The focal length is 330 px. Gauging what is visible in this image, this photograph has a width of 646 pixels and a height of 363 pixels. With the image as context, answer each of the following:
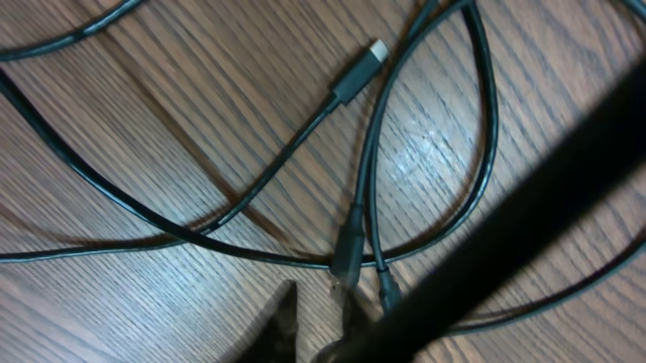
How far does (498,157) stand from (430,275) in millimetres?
68

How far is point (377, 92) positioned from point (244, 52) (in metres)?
0.059

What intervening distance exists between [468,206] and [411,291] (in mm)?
55

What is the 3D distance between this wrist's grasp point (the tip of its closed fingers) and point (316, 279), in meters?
0.079

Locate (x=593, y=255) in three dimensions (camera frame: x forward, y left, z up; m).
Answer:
(0.168, -0.139, -0.038)

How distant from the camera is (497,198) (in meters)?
0.159

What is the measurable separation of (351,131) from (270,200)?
0.168 ft

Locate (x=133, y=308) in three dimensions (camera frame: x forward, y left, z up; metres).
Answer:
(0.177, 0.104, -0.069)

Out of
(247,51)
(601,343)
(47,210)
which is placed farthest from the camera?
(601,343)

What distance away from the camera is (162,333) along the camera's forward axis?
18.2cm

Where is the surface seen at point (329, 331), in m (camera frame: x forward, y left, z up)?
(0.182, -0.003, -0.083)

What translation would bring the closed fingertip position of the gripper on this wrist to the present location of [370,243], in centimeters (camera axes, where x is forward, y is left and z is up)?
(6.9, -2.4, 0.3)

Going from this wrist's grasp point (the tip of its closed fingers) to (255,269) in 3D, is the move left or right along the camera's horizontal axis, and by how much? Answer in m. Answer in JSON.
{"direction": "left", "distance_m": 0.035}

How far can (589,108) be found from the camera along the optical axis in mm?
146

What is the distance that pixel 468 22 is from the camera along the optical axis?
0.136 meters

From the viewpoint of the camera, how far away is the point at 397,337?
178 mm

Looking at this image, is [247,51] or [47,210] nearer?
[247,51]

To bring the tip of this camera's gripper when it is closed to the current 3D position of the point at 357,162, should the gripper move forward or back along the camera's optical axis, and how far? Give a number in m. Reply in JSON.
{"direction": "forward", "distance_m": 0.059}

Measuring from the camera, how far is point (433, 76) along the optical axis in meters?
0.143

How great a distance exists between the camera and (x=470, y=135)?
15.0 cm

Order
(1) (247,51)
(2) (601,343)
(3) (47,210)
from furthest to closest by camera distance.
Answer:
(2) (601,343) → (3) (47,210) → (1) (247,51)

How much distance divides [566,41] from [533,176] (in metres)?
0.060

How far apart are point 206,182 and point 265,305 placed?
0.074 m

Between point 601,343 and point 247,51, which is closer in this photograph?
point 247,51

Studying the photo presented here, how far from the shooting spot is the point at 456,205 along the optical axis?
0.525ft

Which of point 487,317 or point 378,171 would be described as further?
point 487,317

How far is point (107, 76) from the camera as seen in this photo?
14.3 centimetres
